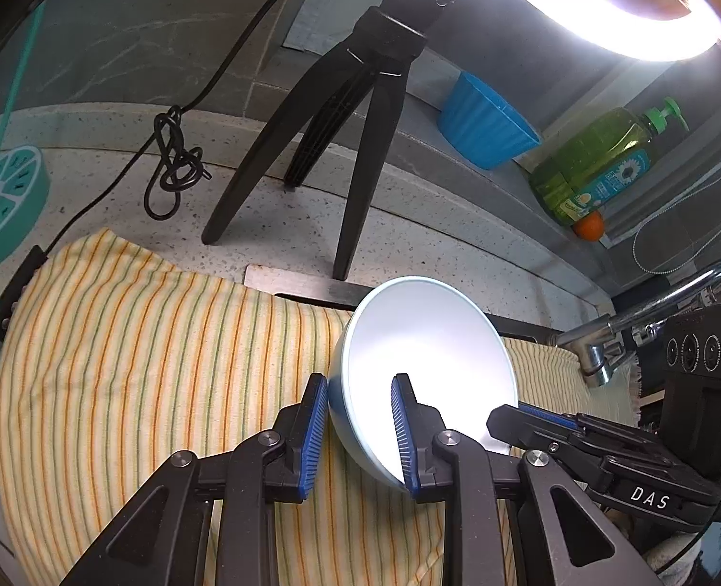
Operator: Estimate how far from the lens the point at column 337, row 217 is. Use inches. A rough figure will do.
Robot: About 10 in from the camera.
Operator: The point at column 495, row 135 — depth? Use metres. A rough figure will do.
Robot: Estimated at 0.23 m.
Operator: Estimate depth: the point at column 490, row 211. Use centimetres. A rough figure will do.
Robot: Roughly 31 cm from the viewpoint.
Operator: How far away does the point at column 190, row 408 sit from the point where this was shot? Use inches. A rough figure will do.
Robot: 5 in from the camera.
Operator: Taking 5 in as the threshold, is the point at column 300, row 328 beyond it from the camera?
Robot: yes
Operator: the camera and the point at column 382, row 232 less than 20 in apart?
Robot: yes
